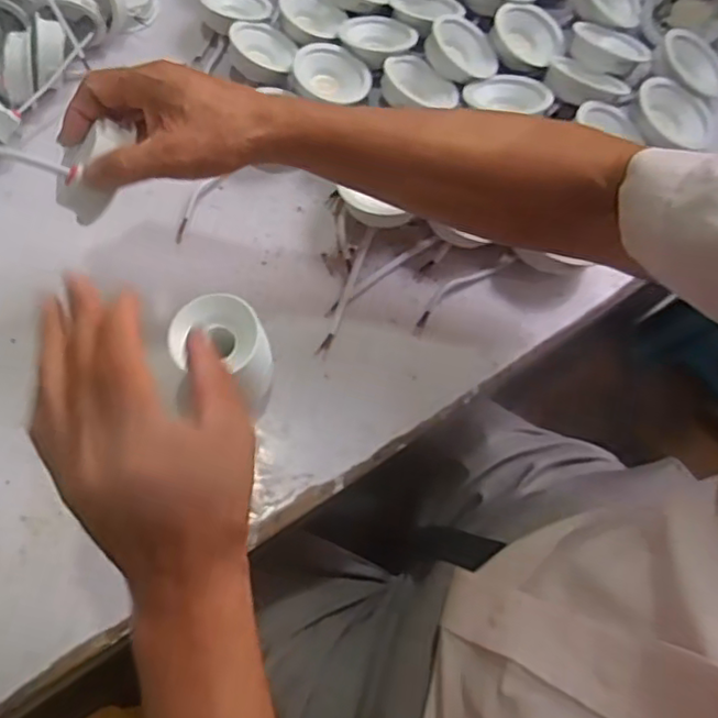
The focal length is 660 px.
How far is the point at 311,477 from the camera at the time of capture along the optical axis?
464 mm

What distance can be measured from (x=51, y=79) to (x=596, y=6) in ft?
1.70

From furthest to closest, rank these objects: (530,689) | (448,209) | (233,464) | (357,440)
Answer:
(357,440) → (448,209) → (530,689) → (233,464)

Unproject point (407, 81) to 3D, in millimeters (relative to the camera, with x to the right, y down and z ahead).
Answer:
(42, -252, 578)

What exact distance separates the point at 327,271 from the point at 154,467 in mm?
281

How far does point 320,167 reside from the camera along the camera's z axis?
15.01 inches

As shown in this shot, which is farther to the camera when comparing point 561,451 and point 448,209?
point 561,451

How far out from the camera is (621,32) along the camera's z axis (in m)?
0.64

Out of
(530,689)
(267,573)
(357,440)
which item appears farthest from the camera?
(267,573)

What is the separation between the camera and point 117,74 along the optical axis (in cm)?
33.3

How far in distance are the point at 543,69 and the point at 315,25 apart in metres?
0.21

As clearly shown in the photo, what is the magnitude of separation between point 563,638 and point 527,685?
2.7 centimetres

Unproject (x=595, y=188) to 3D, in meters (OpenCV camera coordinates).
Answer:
(0.125, -0.097, 0.380)

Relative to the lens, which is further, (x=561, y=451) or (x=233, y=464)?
(x=561, y=451)

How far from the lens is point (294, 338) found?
49.4 centimetres

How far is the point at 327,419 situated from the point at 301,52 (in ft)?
1.06

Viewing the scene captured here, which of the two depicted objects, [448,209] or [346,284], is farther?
[346,284]

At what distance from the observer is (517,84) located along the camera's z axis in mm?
585

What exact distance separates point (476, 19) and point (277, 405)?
0.42m

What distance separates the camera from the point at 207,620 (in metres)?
0.29

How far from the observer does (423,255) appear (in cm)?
53.1

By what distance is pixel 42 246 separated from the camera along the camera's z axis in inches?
19.01

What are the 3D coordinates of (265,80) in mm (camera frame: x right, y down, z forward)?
(-83, -249, 549)
